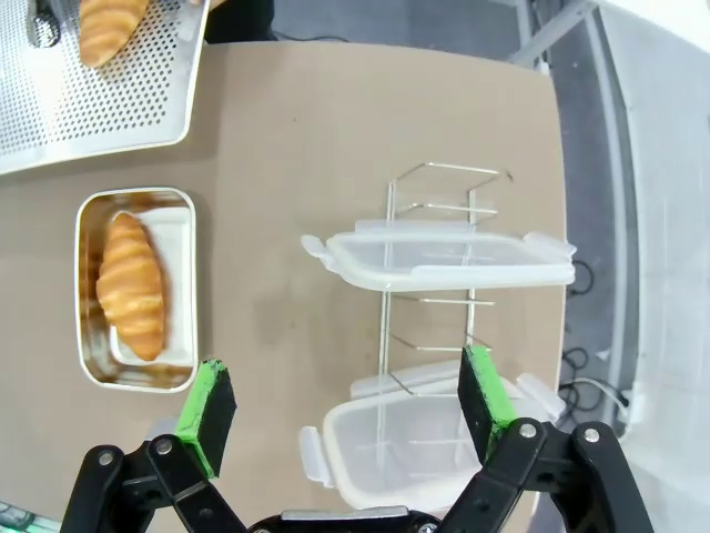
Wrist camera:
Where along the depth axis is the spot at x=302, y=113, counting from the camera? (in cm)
40.0cm

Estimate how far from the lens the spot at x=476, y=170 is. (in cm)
41.0cm

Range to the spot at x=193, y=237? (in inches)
14.4in

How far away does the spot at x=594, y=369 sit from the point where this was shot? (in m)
1.424m

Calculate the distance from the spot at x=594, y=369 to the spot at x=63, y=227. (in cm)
172.7cm

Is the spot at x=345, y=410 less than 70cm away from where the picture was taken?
yep

